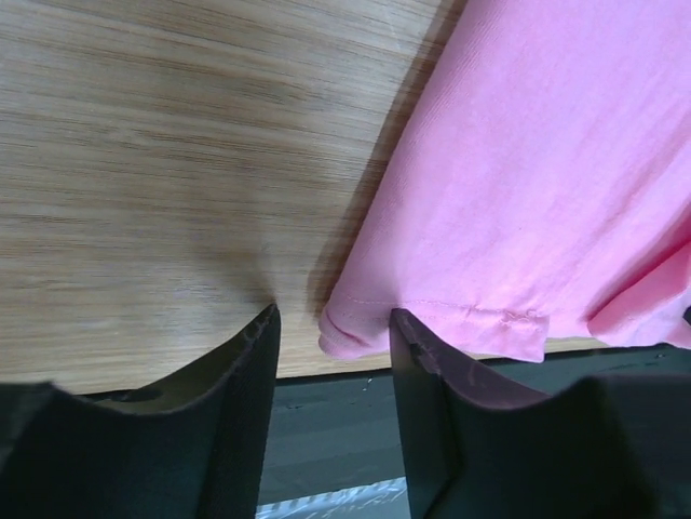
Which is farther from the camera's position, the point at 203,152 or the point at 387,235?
the point at 387,235

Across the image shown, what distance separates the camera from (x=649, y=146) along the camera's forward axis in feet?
0.502

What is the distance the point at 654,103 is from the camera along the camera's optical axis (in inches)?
5.58

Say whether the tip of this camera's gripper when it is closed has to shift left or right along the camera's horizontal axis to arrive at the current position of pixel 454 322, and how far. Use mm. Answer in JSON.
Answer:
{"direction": "right", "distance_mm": 47}

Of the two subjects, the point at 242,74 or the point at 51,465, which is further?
the point at 242,74

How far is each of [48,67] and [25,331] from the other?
0.078 m

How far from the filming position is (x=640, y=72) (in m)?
0.132

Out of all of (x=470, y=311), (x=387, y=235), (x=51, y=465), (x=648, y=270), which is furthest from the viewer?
(x=648, y=270)

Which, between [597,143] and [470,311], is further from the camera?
[470,311]

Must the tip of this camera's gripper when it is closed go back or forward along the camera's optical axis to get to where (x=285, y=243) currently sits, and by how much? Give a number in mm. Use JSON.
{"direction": "back", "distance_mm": 18}

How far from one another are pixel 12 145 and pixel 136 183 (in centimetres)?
2.5

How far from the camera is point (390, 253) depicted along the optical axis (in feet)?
0.448

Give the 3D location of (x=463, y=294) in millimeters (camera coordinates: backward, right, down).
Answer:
(-165, 45, 13)

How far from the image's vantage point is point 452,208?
0.444 feet

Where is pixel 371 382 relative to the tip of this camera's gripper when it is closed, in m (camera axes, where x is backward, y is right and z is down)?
(-0.046, 0.015, 0.037)

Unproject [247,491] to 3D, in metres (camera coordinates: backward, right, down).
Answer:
(-0.099, -0.023, 0.054)

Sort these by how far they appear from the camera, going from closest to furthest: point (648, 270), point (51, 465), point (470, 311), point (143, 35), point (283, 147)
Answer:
point (51, 465)
point (143, 35)
point (283, 147)
point (470, 311)
point (648, 270)

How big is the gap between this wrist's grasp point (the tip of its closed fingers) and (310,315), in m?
0.012

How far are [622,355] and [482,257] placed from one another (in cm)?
18.2

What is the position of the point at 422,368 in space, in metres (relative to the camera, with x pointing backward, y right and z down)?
(-0.093, 0.017, 0.023)

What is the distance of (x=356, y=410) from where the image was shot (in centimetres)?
20.5

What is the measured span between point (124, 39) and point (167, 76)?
0.010m

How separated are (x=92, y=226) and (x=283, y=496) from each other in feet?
0.629

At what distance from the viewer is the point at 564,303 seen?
196 mm

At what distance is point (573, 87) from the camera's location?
0.124 meters

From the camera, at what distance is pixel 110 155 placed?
0.099 m

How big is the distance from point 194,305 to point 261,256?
2.7 cm
